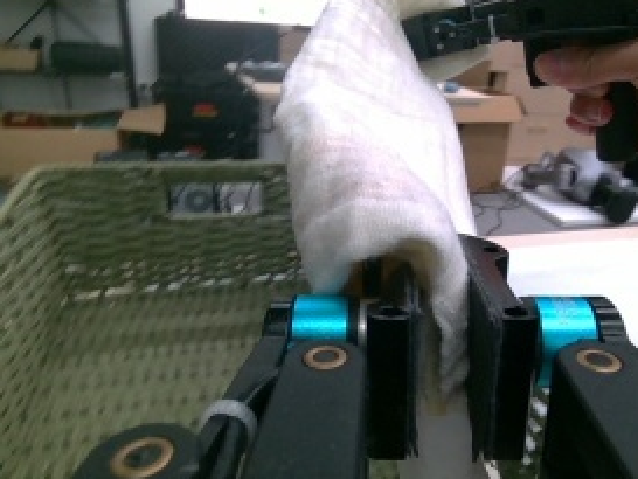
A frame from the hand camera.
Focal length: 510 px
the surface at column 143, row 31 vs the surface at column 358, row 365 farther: The surface at column 143, row 31.
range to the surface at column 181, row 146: 2.877 metres.
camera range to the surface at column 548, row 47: 0.257 metres.
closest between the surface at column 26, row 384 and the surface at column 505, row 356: The surface at column 505, row 356.
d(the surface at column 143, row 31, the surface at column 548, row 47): 3.024 metres.
